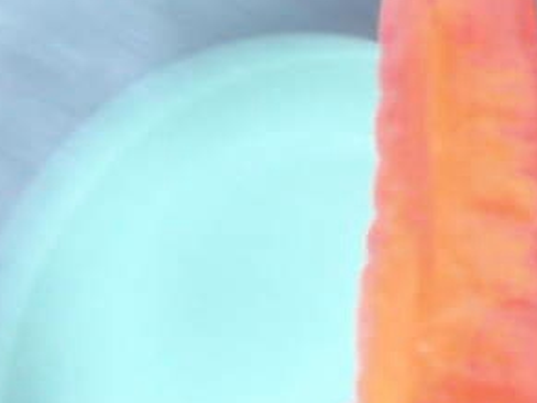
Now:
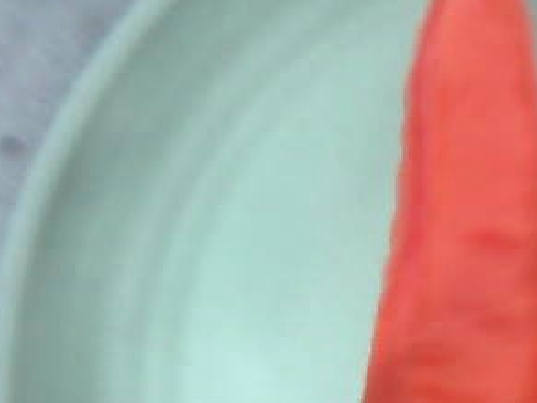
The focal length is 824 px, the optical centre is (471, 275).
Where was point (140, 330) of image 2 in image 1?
[71, 367]
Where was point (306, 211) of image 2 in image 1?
[177, 285]
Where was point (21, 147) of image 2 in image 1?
out of view
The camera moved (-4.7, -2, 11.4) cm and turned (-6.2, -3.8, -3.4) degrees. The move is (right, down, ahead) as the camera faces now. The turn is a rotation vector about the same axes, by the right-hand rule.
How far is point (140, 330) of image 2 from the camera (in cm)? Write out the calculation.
Match in image 1: (71, 367)
Lens distortion: small
Corrected for the turn = (71, 367) rotated by (6.2, 3.8, 3.4) degrees = (136, 255)
Disparity in y = 255 - 330 = -75 px
Pixels from centre = 255 - 275 = -20 px
Depth = (focal length · move down - pixels from centre · move ahead) / disparity = (824 · (-2) - (-20) · 11.4) / (-75) = (-1648 - (-228)) / (-75) = -1420 / (-75) = 18.9 cm
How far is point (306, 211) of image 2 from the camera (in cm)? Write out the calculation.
Match in image 1: (177, 285)
Lens distortion: small
Corrected for the turn = (177, 285) rotated by (6.2, 3.8, 3.4) degrees = (238, 181)
Disparity in x = 238 - 306 = -68 px
Pixels from centre = 238 - 471 = -233 px
Depth = (focal length · move right - pixels from centre · move ahead) / disparity = (824 · (-4.7) - (-233) · 11.4) / (-68) = (-3872.8 - (-2656.2)) / (-68) = -1216.6 / (-68) = 17.9 cm
